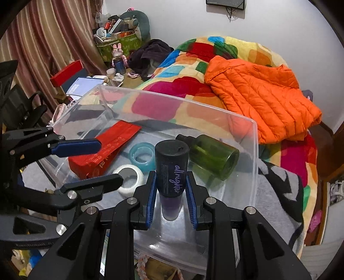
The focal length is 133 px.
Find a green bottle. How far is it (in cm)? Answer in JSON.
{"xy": [215, 156], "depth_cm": 14.4}
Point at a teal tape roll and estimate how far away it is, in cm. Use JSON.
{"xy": [142, 155], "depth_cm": 17.7}
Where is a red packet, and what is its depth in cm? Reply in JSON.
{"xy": [107, 146], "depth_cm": 18.4}
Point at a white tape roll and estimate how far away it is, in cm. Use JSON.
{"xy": [128, 178], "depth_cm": 15.6}
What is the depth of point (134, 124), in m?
0.24
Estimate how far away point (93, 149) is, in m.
0.13
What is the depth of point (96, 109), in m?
0.21
